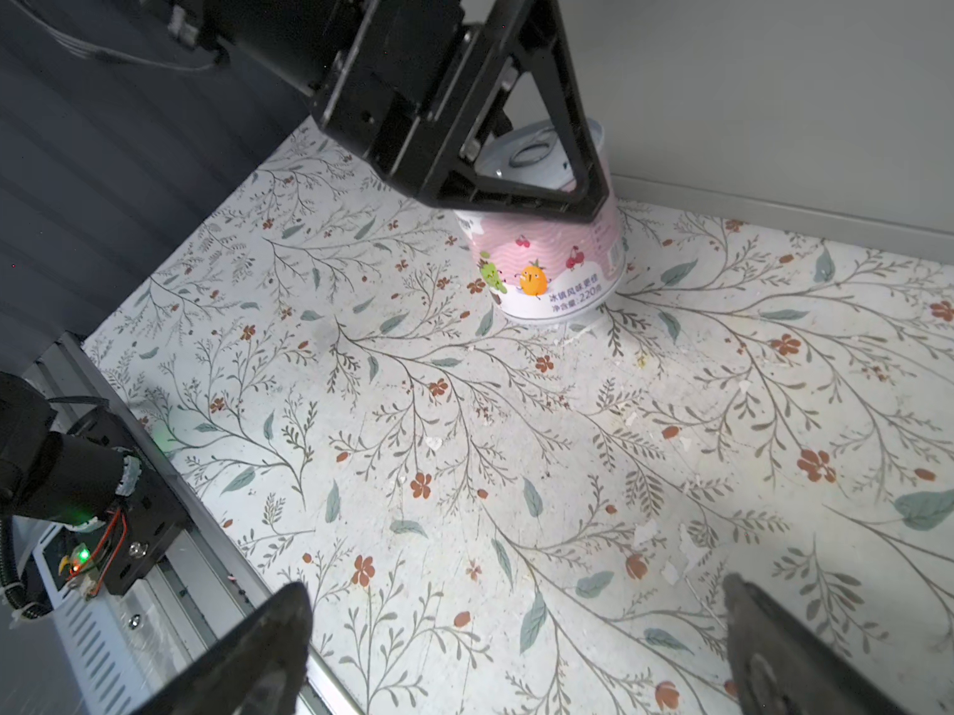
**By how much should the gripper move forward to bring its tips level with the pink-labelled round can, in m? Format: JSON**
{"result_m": 0.124}

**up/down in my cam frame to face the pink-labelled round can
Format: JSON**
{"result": "up"}

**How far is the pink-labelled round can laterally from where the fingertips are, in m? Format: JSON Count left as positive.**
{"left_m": -0.015}

